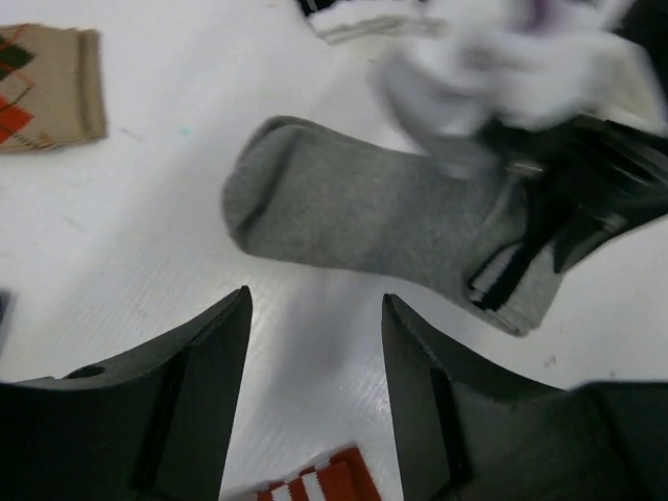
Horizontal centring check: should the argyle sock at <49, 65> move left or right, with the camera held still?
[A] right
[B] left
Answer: [A]
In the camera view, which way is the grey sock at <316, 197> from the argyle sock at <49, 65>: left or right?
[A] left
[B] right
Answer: [B]
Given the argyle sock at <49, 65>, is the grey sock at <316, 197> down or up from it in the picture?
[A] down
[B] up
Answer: [A]
